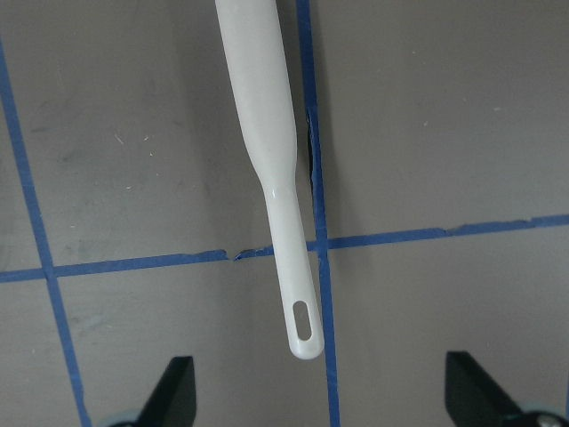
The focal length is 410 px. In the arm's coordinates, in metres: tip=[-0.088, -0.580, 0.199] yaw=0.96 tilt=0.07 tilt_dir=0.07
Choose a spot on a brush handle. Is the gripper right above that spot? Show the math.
Brush handle: pixel (250, 27)
Spot straight below the gripper: (296, 268)
Error right in the picture ≈ -0.027 m
Error up in the picture ≈ 0.161 m
Picture right, in the arm's axes = (cos(yaw), sin(yaw)) = (cos(0.96), sin(0.96)) = (0.574, 0.819)
Picture up, in the arm's axes = (-sin(yaw), cos(yaw)) = (-0.819, 0.574)
Move = error right * picture right + error up * picture up = -0.027 * (0.574, 0.819) + 0.161 * (-0.819, 0.574) = (-0.147, 0.070) m
Target = tip + move = (-0.088, -0.580) + (-0.147, 0.070) = (-0.235, -0.510) m
Length of the move = sqrt((-0.147)^2 + 0.070^2) = 0.163 m
Lined up (within 0.02 m)? 0.163 >= 0.02, so no
